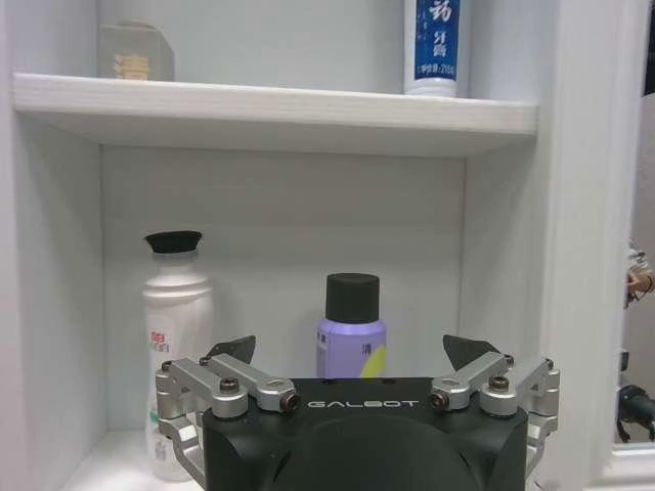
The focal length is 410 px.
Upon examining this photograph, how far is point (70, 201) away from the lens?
0.778 ft

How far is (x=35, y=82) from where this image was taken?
0.610ft

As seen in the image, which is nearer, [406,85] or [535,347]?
[535,347]

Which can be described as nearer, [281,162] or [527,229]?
[527,229]

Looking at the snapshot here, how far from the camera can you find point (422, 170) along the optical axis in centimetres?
30.7

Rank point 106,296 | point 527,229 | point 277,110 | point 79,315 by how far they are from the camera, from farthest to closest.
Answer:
point 106,296, point 79,315, point 527,229, point 277,110

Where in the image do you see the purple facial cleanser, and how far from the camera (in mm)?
(351,326), 244 mm

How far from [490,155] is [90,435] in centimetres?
32.3

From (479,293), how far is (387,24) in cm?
20.6

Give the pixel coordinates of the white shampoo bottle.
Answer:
(177, 353)

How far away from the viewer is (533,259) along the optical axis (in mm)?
218

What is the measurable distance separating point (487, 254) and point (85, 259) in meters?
0.265

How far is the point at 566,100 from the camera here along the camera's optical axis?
0.200m

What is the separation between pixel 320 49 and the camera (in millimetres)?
290

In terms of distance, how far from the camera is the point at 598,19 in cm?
19.7

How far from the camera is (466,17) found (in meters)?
0.298

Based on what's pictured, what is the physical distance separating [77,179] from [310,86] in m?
0.167

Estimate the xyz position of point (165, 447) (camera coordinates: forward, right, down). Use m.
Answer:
(0.235, -0.097, 0.116)

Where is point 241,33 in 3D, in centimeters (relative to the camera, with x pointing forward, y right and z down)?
(28.3, -6.3, -15.4)
